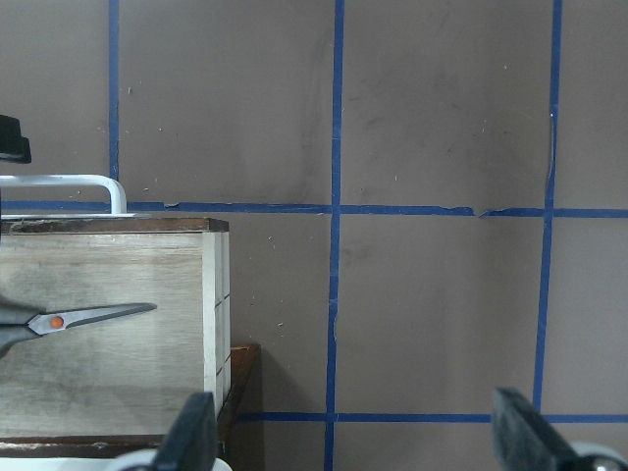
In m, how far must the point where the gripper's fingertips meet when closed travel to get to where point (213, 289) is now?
0.201

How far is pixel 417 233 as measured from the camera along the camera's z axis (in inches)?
19.97

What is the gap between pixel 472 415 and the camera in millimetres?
526

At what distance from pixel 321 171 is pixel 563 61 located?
0.288 m

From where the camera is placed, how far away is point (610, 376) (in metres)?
0.524

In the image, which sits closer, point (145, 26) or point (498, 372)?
point (145, 26)

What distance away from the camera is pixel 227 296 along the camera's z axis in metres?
0.387

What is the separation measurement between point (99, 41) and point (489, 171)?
0.444m

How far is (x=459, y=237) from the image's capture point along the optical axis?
50.8cm

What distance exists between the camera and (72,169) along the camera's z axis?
0.497 meters

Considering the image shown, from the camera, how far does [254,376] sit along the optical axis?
0.519m

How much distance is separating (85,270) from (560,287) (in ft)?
1.607

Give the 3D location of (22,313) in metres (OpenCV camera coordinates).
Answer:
(-0.244, 0.064, 0.378)

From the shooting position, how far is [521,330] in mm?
518

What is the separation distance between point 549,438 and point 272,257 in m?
0.410

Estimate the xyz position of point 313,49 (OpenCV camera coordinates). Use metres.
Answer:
(-0.002, -0.201, 0.488)

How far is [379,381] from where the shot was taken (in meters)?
0.522

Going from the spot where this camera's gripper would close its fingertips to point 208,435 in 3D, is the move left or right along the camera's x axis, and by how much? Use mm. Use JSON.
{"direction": "left", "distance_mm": 45}

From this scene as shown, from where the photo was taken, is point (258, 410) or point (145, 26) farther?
point (258, 410)

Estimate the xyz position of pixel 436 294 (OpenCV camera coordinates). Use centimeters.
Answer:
(13.6, 6.6, 51.4)

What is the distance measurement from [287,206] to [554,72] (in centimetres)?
32.6

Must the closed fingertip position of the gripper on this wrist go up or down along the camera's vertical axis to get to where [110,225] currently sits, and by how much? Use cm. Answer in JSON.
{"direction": "up", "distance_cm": 6.6}

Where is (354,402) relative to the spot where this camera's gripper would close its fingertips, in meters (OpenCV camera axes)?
(0.033, 0.133, 0.363)

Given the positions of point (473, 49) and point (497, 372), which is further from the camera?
point (497, 372)

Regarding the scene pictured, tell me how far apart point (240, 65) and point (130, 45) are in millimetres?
119
